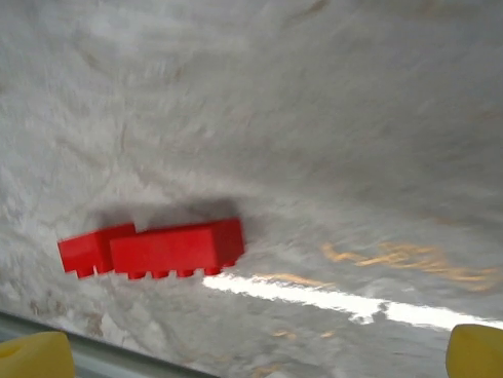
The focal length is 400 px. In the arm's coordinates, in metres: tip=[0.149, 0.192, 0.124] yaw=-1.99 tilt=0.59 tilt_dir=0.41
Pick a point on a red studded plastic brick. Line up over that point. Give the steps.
Red studded plastic brick: at (85, 252)
Spot straight below the gripper: (358, 257)
Offset right in the picture ~ -0.140 m
Offset up in the picture ~ 0.000 m
Picture right, in the arm's axes = (cos(yaw), sin(yaw)) = (cos(-1.99), sin(-1.99)) = (-0.407, -0.913)
Picture up, in the arm's axes = (-sin(yaw), cos(yaw)) = (0.913, -0.407)
Move = offset right * picture right + offset up * picture up = -0.140 * (-0.407, -0.913) + 0.000 * (0.913, -0.407) = (0.057, 0.128) m
Goal = tip + move = (0.149, 0.192) + (0.057, 0.128) = (0.206, 0.320) m
Distance to move = sqrt(0.057**2 + 0.128**2) = 0.140 m
Lined up before moving (within 0.02 m)? 0.140 >= 0.02, so no
